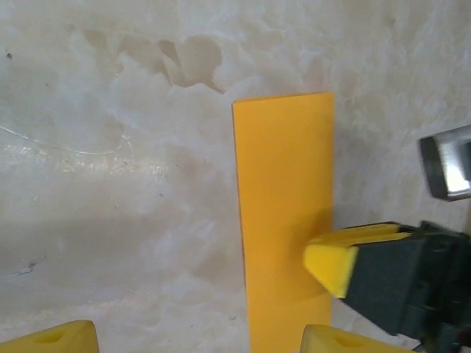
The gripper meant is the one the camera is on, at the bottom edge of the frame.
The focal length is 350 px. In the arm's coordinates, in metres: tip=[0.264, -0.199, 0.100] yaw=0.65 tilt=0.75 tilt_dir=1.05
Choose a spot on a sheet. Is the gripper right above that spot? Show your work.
Sheet: at (283, 193)
Where the gripper would land: (75, 260)
Offset right in the picture ~ 0.145 m
Offset up in the picture ~ 0.019 m
Picture right, in the arm's axes = (cos(yaw), sin(yaw)) = (cos(0.65), sin(0.65)) = (0.796, 0.605)
Picture up, in the arm's axes = (-sin(yaw), cos(yaw)) = (-0.605, 0.796)
Move = offset right * picture right + offset up * picture up = 0.145 * (0.796, 0.605) + 0.019 * (-0.605, 0.796) = (0.104, 0.103) m
Target = tip + move = (0.264, -0.199) + (0.104, 0.103) = (0.368, -0.096) m
Distance to move = sqrt(0.104**2 + 0.103**2) = 0.146 m
Lined up (within 0.02 m)? 0.146 >= 0.02, so no
